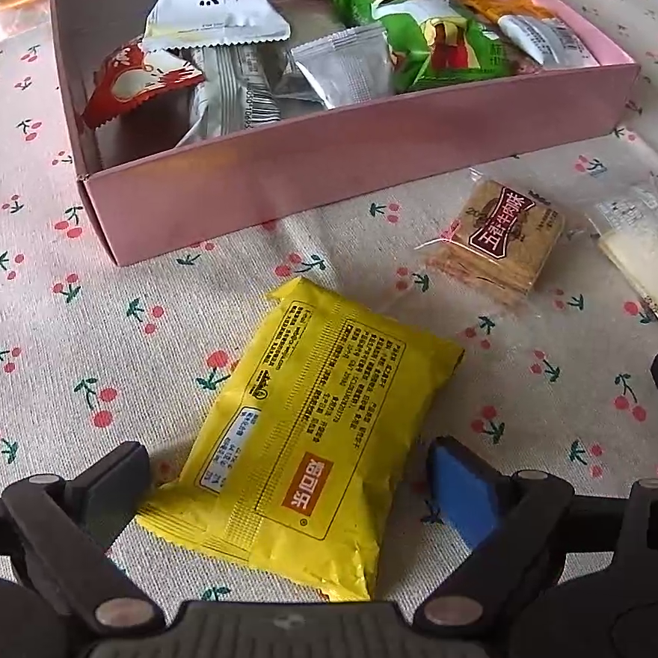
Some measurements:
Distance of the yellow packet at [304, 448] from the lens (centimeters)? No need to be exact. 14 cm
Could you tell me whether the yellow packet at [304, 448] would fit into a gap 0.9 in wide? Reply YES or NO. NO
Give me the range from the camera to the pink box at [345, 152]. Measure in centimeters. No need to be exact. 19 cm
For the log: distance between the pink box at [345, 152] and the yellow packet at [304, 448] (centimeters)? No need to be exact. 10 cm
